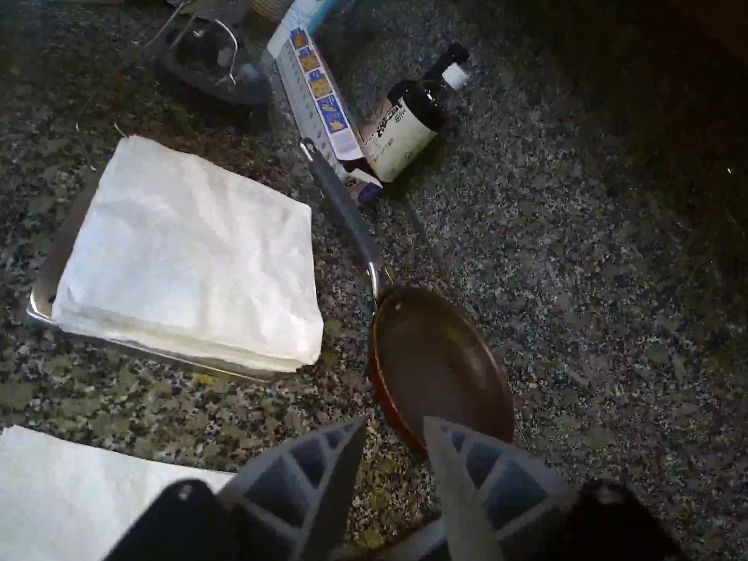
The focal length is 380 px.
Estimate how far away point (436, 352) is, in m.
0.440
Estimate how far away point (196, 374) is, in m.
0.259
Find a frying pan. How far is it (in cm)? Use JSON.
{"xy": [432, 364], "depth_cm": 42.8}
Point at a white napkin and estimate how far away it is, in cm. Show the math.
Position in the image: (191, 260)
Endpoints: (80, 229), (314, 277)
Apparent size = √((314 − 80)² + (277 − 229)²) = 239 px
Actual size ≈ 17.2 cm
Distance from the camera = focal length × actual size ÷ apparent size = 380 × 17.2 ÷ 239 = 27.3 cm
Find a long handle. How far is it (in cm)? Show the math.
Position in the image: (332, 188)
Endpoints: (308, 139), (379, 277)
Apparent size = √((379 − 308)² + (277 − 139)²) = 155 px
Actual size ≈ 16.4 cm
Distance from the camera = focal length × actual size ÷ apparent size = 380 × 16.4 ÷ 155 = 40.2 cm
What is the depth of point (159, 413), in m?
0.229
